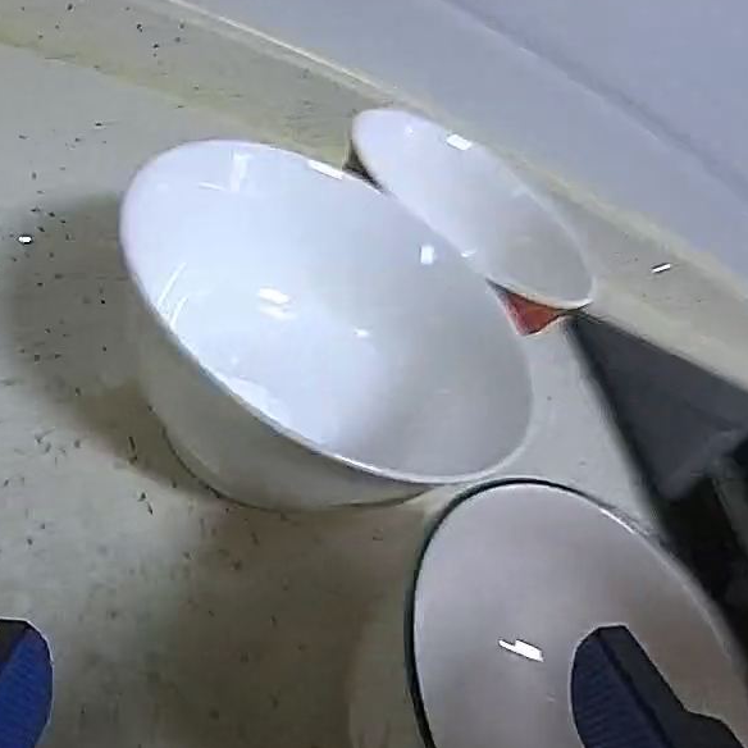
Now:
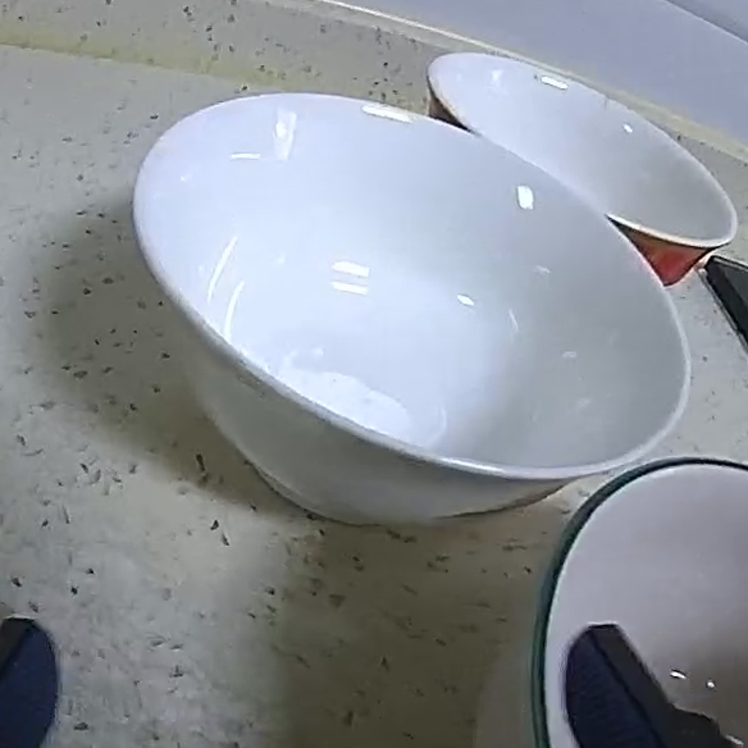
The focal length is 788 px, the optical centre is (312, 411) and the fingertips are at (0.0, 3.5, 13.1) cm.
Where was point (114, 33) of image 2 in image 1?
[69, 38]
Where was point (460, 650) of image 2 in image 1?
[335, 612]
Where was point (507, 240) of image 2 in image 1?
[406, 288]
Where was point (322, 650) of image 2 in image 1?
[225, 604]
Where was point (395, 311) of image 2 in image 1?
[307, 336]
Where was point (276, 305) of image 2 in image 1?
[211, 317]
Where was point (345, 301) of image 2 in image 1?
[267, 322]
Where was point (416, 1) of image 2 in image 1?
[343, 47]
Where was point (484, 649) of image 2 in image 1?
[356, 614]
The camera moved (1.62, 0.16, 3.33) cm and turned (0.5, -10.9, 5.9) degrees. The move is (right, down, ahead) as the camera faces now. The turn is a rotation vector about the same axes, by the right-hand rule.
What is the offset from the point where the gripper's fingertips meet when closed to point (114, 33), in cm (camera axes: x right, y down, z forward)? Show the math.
Same point in image 1: (69, 38)
Lens distortion: too large to triangulate
Estimated depth ≈ 26.3 cm
Right of the camera ≈ -7.4 cm
Down from the camera ≈ -14.1 cm
From the fingertips = (right, down, depth) - fingertips = (-7.4, -14.1, 26.3) - (0.0, 3.5, 13.1) = (-7.4, -17.6, 13.2) cm
Between the fingers? no
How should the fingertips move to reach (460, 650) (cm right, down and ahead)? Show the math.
Same point in image 1: (335, 612)
Lens distortion: too large to triangulate
Estimated depth ≈ 14.8 cm
Right of the camera ≈ 2.9 cm
Down from the camera ≈ 4.7 cm
From the fingertips = (right, down, depth) - fingertips = (2.9, 4.7, 14.8) - (0.0, 3.5, 13.1) = (2.9, 1.2, 1.7) cm
Between the fingers? maybe
